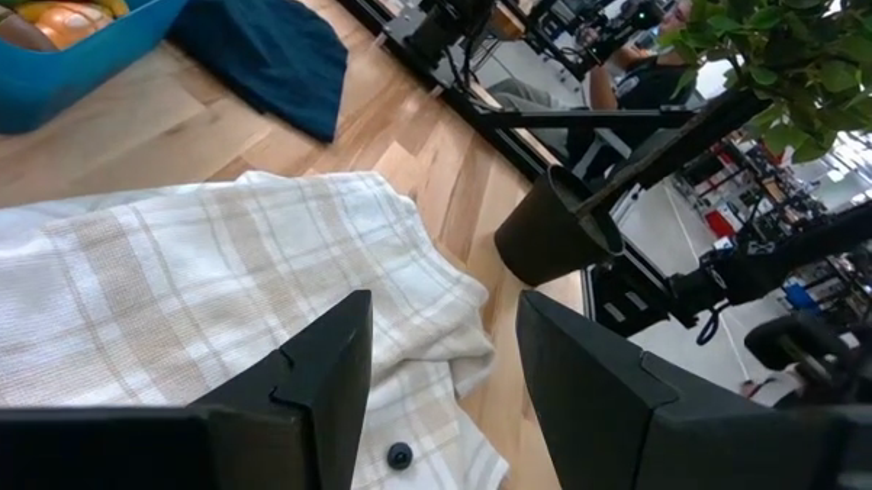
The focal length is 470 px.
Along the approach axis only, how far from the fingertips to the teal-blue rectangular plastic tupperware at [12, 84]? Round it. Roughly 5 inches
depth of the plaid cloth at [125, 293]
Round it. Roughly 9 inches
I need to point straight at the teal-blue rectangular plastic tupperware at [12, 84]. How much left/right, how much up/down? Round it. 8 inches left and 2 inches up
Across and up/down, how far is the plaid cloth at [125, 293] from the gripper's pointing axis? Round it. 6 inches left and 2 inches down
